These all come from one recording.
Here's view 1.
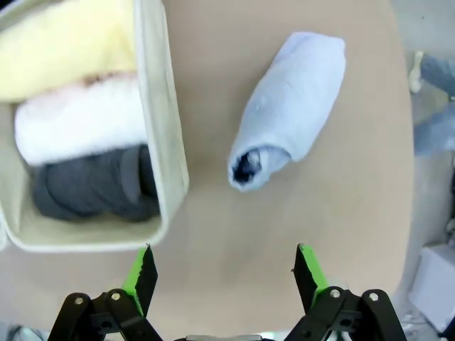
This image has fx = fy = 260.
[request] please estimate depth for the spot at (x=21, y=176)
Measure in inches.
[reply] 12.9 inches.
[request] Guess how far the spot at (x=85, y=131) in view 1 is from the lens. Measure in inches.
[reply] 11.7 inches.
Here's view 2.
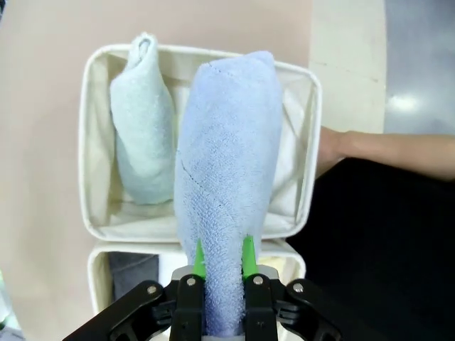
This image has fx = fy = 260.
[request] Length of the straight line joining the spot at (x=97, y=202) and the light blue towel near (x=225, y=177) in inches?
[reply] 6.3 inches.
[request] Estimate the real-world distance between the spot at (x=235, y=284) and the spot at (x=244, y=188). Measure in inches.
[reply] 1.9 inches.
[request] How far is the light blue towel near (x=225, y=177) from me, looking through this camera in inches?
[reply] 5.2 inches.
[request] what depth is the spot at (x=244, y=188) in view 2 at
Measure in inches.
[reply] 5.2 inches.
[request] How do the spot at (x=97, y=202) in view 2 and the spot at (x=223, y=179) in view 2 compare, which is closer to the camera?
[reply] The spot at (x=223, y=179) in view 2.
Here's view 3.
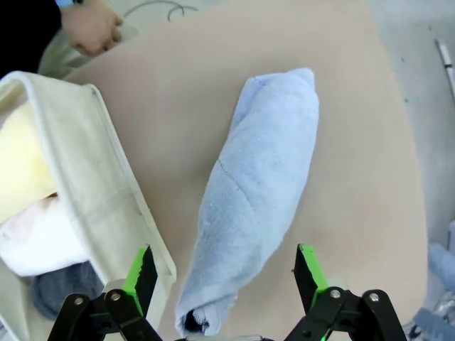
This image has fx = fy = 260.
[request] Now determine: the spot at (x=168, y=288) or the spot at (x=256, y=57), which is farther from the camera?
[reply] The spot at (x=168, y=288).
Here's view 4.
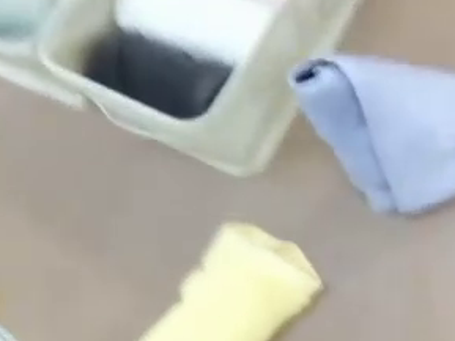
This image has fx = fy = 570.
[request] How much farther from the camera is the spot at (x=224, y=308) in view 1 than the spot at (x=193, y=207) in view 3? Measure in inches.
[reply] 3.9 inches.
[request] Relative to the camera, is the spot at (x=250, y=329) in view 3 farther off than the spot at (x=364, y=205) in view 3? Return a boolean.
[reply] True
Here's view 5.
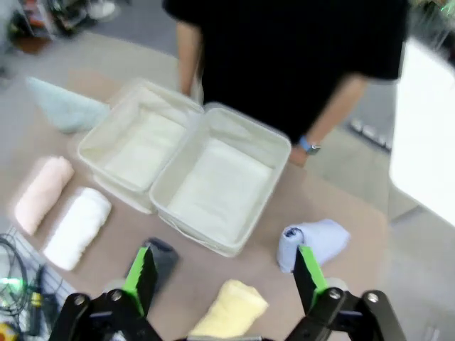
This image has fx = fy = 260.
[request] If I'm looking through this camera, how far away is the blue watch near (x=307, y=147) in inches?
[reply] 26.9 inches.
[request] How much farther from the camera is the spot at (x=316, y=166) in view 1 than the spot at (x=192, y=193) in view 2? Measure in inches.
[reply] 7.6 inches.
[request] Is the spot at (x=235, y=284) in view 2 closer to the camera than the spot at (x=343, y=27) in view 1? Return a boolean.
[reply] True
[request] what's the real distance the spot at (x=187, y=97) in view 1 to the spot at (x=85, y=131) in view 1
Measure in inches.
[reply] 5.5 inches.
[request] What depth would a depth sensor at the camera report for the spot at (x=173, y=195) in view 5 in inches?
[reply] 24.5 inches.
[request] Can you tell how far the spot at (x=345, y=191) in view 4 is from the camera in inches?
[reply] 21.5 inches.
